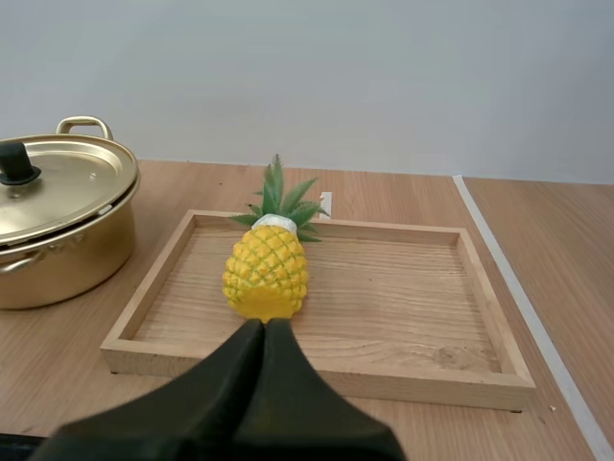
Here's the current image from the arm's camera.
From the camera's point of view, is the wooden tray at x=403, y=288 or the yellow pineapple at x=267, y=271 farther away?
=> wooden tray
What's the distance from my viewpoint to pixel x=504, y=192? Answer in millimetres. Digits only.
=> 445
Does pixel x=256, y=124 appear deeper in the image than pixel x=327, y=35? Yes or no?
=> Yes
